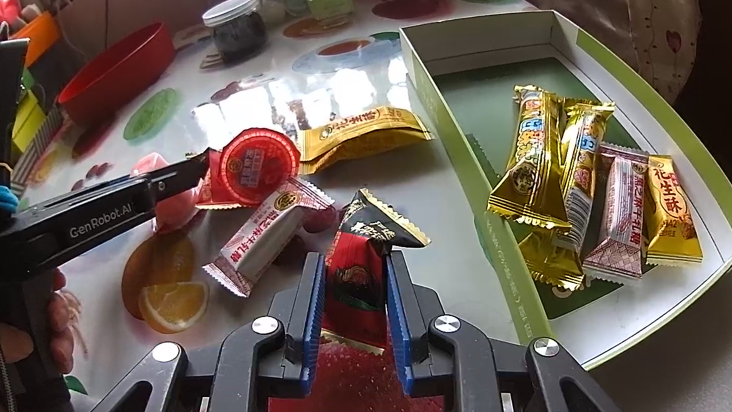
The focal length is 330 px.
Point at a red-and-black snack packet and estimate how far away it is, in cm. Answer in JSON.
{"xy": [371, 228], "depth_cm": 12.1}
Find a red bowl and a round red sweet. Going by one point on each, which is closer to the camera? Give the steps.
Red bowl: at (134, 62), depth ≈ 35.1 cm
Round red sweet: at (258, 158), depth ≈ 17.6 cm
Depths: 17.6 < 35.1
Closer: round red sweet
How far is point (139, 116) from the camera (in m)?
0.323
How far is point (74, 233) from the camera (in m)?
0.092
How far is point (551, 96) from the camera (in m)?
0.171
